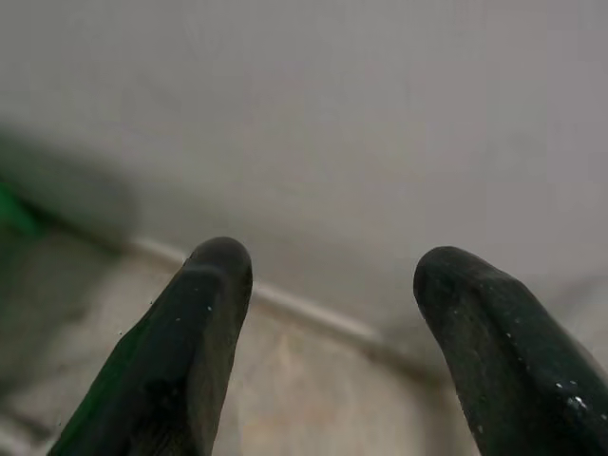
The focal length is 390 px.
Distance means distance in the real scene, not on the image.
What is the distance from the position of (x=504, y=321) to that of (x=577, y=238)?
0.358 metres

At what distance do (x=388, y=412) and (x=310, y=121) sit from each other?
0.594 m

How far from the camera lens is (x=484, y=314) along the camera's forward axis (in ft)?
0.230

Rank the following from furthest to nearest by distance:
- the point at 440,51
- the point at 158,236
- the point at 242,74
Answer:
the point at 158,236
the point at 242,74
the point at 440,51

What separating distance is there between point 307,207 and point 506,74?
26.7 centimetres

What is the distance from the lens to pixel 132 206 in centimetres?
72.8

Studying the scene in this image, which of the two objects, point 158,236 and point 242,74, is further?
point 158,236

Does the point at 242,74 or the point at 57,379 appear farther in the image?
the point at 57,379

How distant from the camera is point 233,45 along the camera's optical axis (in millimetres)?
332

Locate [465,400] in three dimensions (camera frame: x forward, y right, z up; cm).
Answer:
(7.9, 3.2, -3.5)

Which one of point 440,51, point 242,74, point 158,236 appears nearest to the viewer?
point 440,51

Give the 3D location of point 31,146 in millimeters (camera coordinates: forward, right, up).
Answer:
(726, -515, 153)

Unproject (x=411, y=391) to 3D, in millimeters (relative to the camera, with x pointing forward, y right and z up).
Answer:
(750, 200, -314)

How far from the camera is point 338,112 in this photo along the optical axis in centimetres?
34.7

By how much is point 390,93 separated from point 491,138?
0.088 metres

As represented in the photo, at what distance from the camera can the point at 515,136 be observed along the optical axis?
0.302 metres

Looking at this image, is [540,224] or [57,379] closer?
[540,224]

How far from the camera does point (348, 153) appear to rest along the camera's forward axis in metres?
0.382

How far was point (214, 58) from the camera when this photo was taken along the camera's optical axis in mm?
351

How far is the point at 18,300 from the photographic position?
840 mm

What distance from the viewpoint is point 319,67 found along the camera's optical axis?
0.319 m

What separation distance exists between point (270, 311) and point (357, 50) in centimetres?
59.5

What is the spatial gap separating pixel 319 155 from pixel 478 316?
341mm
